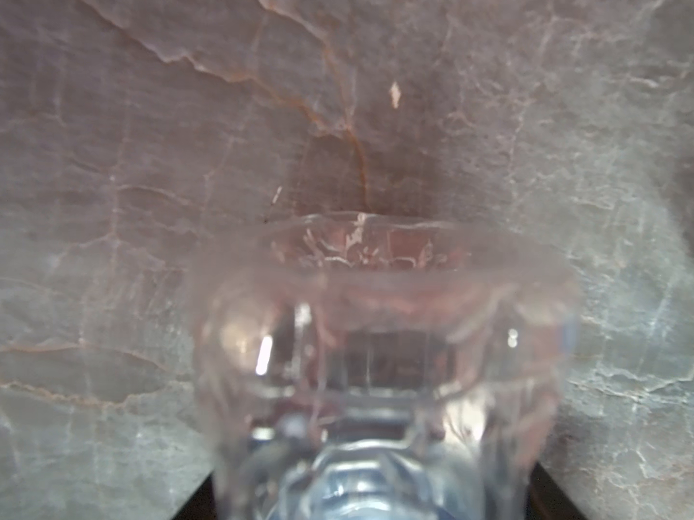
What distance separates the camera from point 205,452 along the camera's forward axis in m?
0.109

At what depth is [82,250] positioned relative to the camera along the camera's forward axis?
95 millimetres

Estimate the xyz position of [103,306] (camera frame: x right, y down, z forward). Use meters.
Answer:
(-0.067, 0.012, 0.099)

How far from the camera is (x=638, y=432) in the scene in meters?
0.108

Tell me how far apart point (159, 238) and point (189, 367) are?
0.120ft

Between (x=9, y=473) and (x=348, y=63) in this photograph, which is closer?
(x=348, y=63)

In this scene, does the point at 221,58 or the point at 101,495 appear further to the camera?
the point at 101,495

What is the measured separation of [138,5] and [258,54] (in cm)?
3.0

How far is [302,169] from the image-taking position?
0.090 meters

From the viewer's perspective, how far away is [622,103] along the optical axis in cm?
8.5

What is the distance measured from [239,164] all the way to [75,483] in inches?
4.17

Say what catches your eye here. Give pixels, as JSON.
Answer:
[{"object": "blue-labelled bottle", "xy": [377, 359]}]

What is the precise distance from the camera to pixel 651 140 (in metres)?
0.087

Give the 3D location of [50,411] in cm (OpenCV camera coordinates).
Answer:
(-8.6, 4.1, 10.6)

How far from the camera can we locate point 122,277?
3.81 inches

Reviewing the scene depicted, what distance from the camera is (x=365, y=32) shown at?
82 mm

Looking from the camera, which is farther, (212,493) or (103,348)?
(103,348)

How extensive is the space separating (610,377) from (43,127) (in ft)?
0.587
